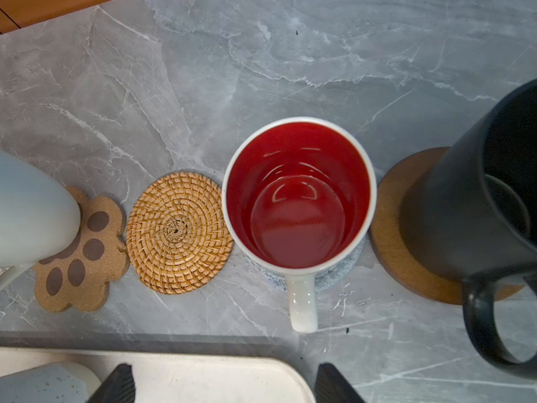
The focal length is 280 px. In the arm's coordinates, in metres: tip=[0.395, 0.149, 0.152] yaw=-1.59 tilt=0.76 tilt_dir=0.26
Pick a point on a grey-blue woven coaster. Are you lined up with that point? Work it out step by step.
Grey-blue woven coaster: at (331, 280)
Where the gripper would land, going straight down: (270, 330)
Gap right in the picture ≈ 0.049 m
Gap up in the picture ≈ 0.036 m
Picture right, in the arm's axes = (cos(yaw), sin(yaw)) = (cos(-1.59), sin(-1.59)) = (-0.019, -1.000)
Picture up, in the arm's axes = (-sin(yaw), cos(yaw)) = (1.000, -0.019)
Move = gap right * picture right + gap up * picture up = 0.049 * (-0.019, -1.000) + 0.036 * (1.000, -0.019) = (0.035, -0.050) m
Target = tip + move = (0.395, 0.149) + (0.035, -0.050) = (0.430, 0.099) m
Length of the move = sqrt(0.035^2 + (-0.050)^2) = 0.061 m
Lined up (within 0.02 m)? 0.061 >= 0.02, so no
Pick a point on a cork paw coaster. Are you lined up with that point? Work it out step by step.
Cork paw coaster: at (82, 258)
Where the gripper would land, going straight down: (270, 330)
Gap right in the picture ≈ -0.180 m
Gap up in the picture ≈ 0.060 m
Picture right, in the arm's axes = (cos(yaw), sin(yaw)) = (cos(-1.59), sin(-1.59)) = (-0.019, -1.000)
Picture up, in the arm's axes = (-sin(yaw), cos(yaw)) = (1.000, -0.019)
Move = gap right * picture right + gap up * picture up = -0.180 * (-0.019, -1.000) + 0.060 * (1.000, -0.019) = (0.063, 0.179) m
Target = tip + move = (0.395, 0.149) + (0.063, 0.179) = (0.458, 0.328) m
Length of the move = sqrt(0.063^2 + 0.179^2) = 0.190 m
Lined up (within 0.02 m)? 0.190 >= 0.02, so no
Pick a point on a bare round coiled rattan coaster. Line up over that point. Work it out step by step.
Bare round coiled rattan coaster: at (179, 232)
Where the gripper would land, going straight down: (270, 330)
Gap right in the picture ≈ -0.080 m
Gap up in the picture ≈ 0.078 m
Picture right, in the arm's axes = (cos(yaw), sin(yaw)) = (cos(-1.59), sin(-1.59)) = (-0.019, -1.000)
Picture up, in the arm's axes = (-sin(yaw), cos(yaw)) = (1.000, -0.019)
Move = gap right * picture right + gap up * picture up = -0.080 * (-0.019, -1.000) + 0.078 * (1.000, -0.019) = (0.080, 0.079) m
Target = tip + move = (0.395, 0.149) + (0.080, 0.079) = (0.475, 0.228) m
Length of the move = sqrt(0.080^2 + 0.079^2) = 0.112 m
Lined up already (within 0.02 m)? 0.112 >= 0.02, so no
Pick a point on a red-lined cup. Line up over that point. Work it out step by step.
Red-lined cup: at (299, 194)
Where the gripper would land, going straight down: (270, 330)
Gap right in the picture ≈ 0.030 m
Gap up in the picture ≈ 0.100 m
Picture right, in the arm's axes = (cos(yaw), sin(yaw)) = (cos(-1.59), sin(-1.59)) = (-0.019, -1.000)
Picture up, in the arm's axes = (-sin(yaw), cos(yaw)) = (1.000, -0.019)
Move = gap right * picture right + gap up * picture up = 0.030 * (-0.019, -1.000) + 0.100 * (1.000, -0.019) = (0.099, -0.032) m
Target = tip + move = (0.395, 0.149) + (0.099, -0.032) = (0.494, 0.117) m
Length of the move = sqrt(0.099^2 + (-0.032)^2) = 0.104 m
Lined up already (within 0.02 m)? 0.104 >= 0.02, so no
